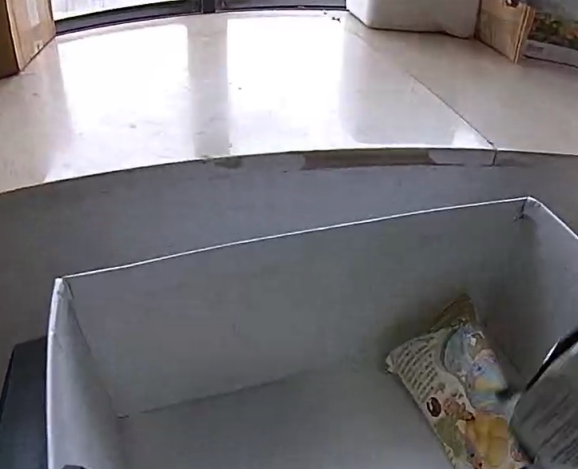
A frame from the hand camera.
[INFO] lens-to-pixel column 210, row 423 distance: 11.3 inches.
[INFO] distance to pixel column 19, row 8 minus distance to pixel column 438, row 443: 9.4 inches.
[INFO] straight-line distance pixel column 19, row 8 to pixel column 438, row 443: 25.8 inches.
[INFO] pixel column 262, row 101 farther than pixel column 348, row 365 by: 2.4 inches.
